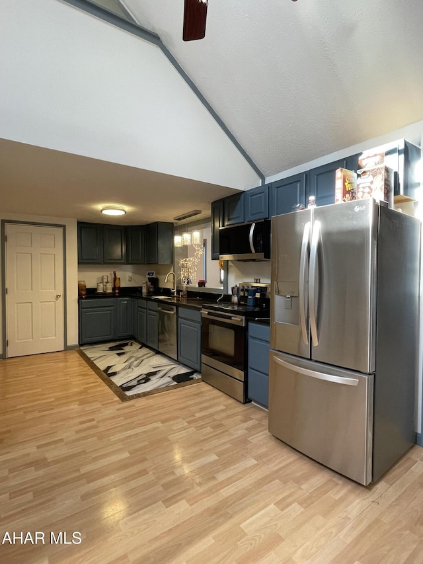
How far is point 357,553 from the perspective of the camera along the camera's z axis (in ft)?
4.43

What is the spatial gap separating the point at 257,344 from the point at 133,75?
2.53 meters

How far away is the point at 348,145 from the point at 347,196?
3.21 feet

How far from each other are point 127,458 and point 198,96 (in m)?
3.11

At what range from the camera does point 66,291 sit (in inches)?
193

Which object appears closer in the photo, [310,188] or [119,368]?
[310,188]

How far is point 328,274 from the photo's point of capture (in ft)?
6.09

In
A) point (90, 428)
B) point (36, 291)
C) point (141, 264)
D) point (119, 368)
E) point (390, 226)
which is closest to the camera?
point (390, 226)

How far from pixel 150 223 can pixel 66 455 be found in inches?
161

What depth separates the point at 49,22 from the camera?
2084 millimetres

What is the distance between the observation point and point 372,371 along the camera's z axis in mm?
1705

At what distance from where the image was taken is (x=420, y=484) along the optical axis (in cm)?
179

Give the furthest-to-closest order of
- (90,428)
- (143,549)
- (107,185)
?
(107,185) > (90,428) > (143,549)

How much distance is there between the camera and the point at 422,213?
2172mm

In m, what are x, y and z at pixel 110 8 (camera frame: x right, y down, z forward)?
(-0.88, -2.36, 2.55)

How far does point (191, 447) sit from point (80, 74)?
9.45 ft

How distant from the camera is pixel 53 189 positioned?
320 centimetres

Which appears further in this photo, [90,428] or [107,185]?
[107,185]

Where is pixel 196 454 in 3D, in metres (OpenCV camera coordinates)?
(-0.10, 1.21, 2.07)

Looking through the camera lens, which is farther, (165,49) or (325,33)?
(165,49)

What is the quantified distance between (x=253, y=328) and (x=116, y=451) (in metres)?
1.47

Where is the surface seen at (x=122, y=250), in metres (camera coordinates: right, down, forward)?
(-1.69, -0.60, 5.62)

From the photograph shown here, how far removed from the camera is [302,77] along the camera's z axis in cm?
229
